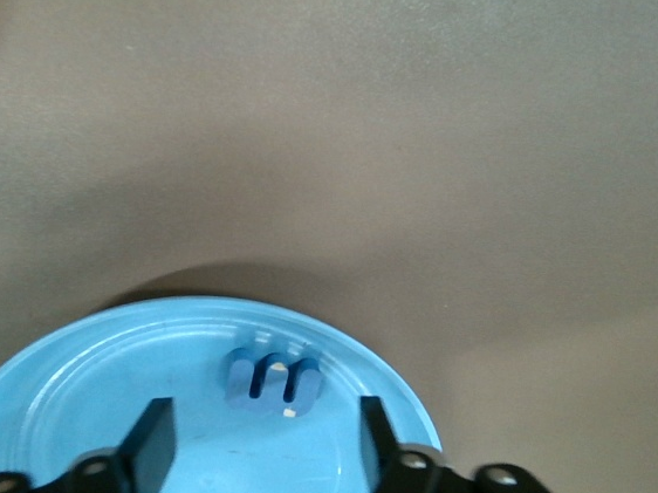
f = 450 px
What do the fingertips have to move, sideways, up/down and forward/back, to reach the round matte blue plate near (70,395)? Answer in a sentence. Reaching the round matte blue plate near (70,395) means the fingers travel 8 centimetres to the left, 0 centimetres up and 2 centimetres forward.
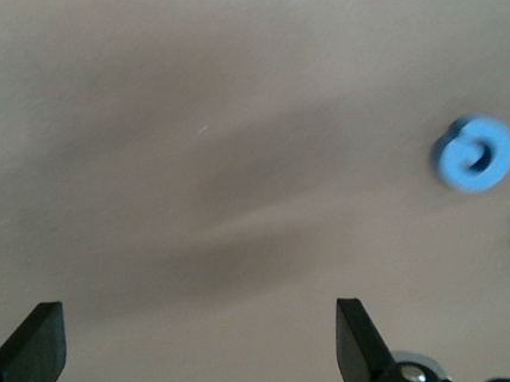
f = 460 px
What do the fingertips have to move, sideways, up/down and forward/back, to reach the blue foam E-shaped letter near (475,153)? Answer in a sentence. Reaching the blue foam E-shaped letter near (475,153) means the fingers travel 12 centimetres to the right, 5 centimetres up and 4 centimetres forward.
